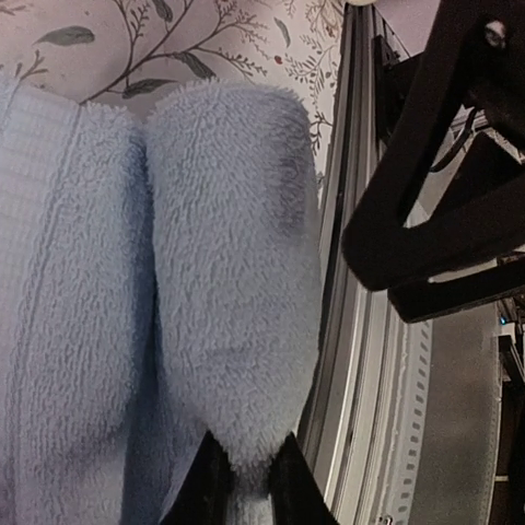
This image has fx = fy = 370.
1. How far left or right, up or down, and forward or back must the fingertips move to reach the fluffy light blue towel at 48,208 (centimetres)?
left: 5.7, up: 5.9 and forward: 2.9
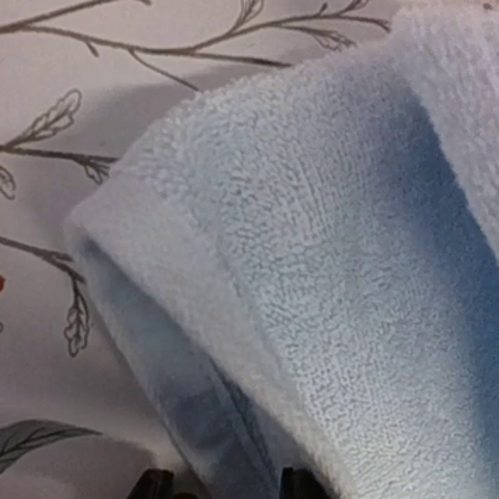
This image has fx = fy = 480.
2. How far left or right, up or down, and forward or back must the fingertips move to reach the towel at 380,268 (centimetres)?
right: 3.2, up: 4.2 and forward: 2.3
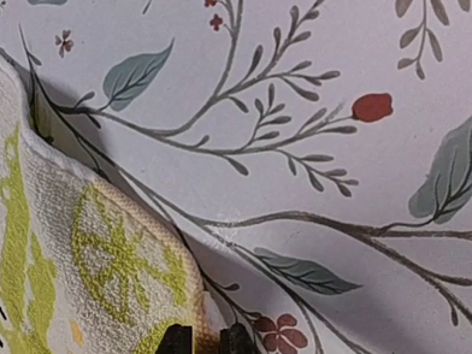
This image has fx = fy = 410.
3. How far left or right, up or down, and forward or back must the fingertips move to reach the flowered table cover at 308,47 (centimetres)?
right: 2.5, up: 6.4 and forward: 3.3
